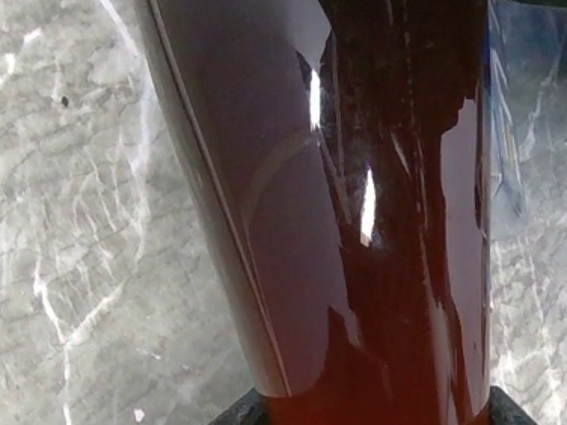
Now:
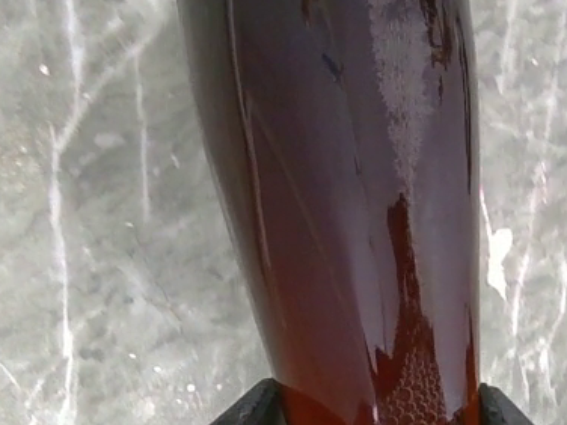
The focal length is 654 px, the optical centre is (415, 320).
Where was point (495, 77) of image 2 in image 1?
out of view
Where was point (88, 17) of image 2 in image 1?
out of view
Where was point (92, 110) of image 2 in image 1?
out of view
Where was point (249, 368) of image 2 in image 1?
out of view
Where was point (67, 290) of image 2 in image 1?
out of view
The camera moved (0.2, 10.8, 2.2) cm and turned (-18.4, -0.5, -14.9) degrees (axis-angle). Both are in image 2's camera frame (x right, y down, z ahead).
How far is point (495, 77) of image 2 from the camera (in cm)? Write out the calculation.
In image 1: out of view, so can't triangulate
Estimated depth ≈ 29.5 cm
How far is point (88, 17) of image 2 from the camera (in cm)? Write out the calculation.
In image 1: out of view, so can't triangulate
Estimated depth ≈ 22.3 cm
